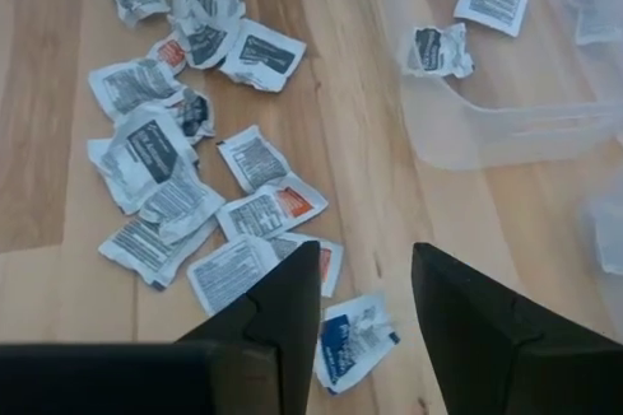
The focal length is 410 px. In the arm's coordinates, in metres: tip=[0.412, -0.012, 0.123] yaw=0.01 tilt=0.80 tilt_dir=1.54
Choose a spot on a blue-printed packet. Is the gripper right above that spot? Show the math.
Blue-printed packet: at (350, 331)
Spot straight below the gripper: (337, 319)
Gap right in the image ≈ 0.007 m
Gap up in the image ≈ -0.006 m
Image right, in the arm's axes = (cos(yaw), sin(yaw)) = (cos(0.01), sin(0.01)) = (1.000, 0.010)
Image up, in the arm's axes = (-sin(yaw), cos(yaw)) = (-0.010, 1.000)
Move = gap right * image right + gap up * image up = 0.007 * (1.000, 0.010) + (-0.006) * (-0.010, 1.000) = (0.007, -0.006) m
Goal = tip + move = (0.412, -0.012) + (0.007, -0.006) = (0.419, -0.018) m
Distance to move = sqrt(0.007^2 + (-0.006)^2) = 0.009 m
Lined up (within 0.02 m)? 0.009 < 0.02, so yes
